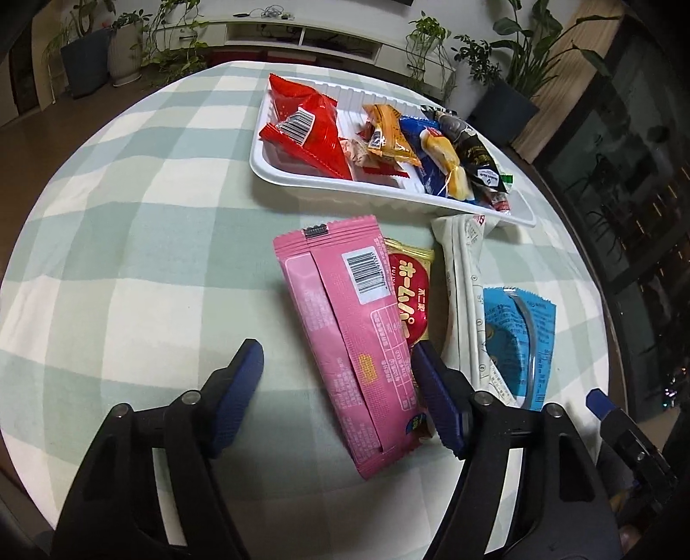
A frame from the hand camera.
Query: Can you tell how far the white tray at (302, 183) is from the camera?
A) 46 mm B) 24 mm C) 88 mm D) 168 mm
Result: D)
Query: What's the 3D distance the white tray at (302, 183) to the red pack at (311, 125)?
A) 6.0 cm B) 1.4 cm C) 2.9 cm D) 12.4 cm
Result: A)
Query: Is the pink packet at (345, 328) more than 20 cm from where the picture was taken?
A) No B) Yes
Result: A)
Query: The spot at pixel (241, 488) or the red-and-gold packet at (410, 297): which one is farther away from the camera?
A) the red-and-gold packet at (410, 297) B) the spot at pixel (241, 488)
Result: A)
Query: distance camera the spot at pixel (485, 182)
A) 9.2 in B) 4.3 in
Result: A)
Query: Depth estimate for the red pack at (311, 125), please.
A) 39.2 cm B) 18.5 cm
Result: B)
